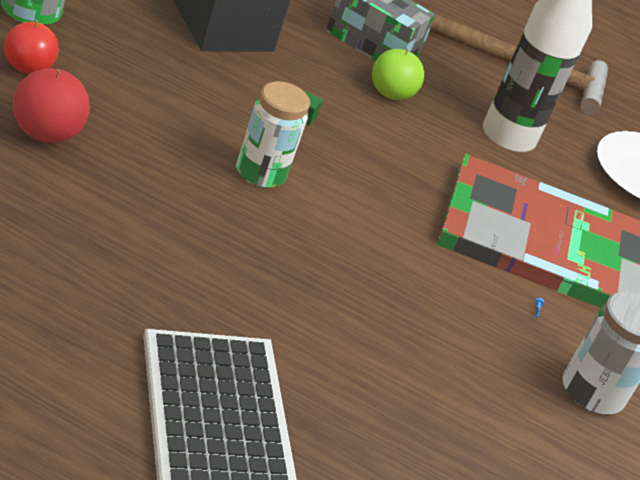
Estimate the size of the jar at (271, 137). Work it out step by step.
Actual size: about 12.4 cm
Opposite edges: (256, 185), (290, 84)
Apparent size = sqrt((290 - 256)^2 + (185 - 84)^2) = 107 px
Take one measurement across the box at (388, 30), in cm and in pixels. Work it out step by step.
Actual size: about 14.0 cm
Opposite edges: (326, 30), (428, 30)
Apparent size = 428 - 326 = 102 px
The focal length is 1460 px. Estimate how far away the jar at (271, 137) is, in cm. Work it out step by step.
Depth = focal length * actual size / apparent size = 1460 * 12.4 / 107 = 169.2 cm
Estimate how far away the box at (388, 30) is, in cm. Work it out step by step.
Depth = focal length * actual size / apparent size = 1460 * 14.0 / 102 = 200.4 cm
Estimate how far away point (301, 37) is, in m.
1.969
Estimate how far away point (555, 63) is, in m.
1.820
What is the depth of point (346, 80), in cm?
192.1
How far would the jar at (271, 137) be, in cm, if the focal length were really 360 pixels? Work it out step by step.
Depth = focal length * actual size / apparent size = 360 * 12.4 / 107 = 41.7 cm
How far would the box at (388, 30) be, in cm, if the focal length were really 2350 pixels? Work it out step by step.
Depth = focal length * actual size / apparent size = 2350 * 14.0 / 102 = 322.5 cm
